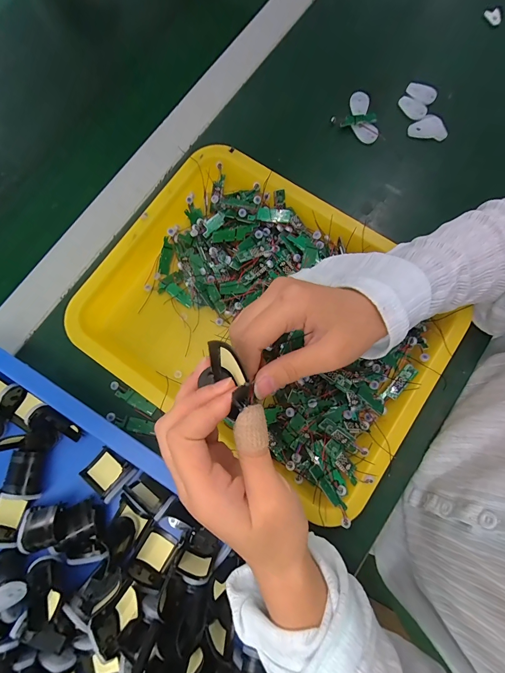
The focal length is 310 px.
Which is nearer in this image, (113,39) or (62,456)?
(62,456)

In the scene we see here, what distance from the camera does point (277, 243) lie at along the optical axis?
1.051ft

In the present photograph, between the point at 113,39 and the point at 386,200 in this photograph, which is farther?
the point at 113,39

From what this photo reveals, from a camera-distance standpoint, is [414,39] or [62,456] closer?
[62,456]

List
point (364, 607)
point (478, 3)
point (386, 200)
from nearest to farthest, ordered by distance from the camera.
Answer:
point (364, 607)
point (386, 200)
point (478, 3)

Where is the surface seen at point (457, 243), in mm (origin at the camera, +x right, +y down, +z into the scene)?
(161, -73, 245)

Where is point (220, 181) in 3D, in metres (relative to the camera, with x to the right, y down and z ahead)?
(-0.036, -0.173, 0.349)

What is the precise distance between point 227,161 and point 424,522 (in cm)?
40.7

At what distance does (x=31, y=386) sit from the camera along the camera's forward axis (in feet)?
0.929

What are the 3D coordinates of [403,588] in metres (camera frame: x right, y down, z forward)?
(0.141, 0.236, 0.292)

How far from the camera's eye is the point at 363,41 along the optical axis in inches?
27.75

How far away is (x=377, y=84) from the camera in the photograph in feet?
2.669

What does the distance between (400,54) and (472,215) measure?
0.698m

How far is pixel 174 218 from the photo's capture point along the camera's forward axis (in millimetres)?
341

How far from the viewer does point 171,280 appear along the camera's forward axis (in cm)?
33.4

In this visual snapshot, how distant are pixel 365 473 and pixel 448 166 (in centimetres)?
38.5

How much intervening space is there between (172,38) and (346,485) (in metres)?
1.604

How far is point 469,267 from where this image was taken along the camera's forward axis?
24.3 cm

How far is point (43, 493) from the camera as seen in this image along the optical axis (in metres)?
0.292

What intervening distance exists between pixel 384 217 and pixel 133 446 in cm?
35.4

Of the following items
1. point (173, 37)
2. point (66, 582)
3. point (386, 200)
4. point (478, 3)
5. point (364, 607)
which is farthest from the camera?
point (173, 37)

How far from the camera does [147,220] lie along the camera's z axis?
1.066 ft

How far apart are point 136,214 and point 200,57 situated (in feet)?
4.237
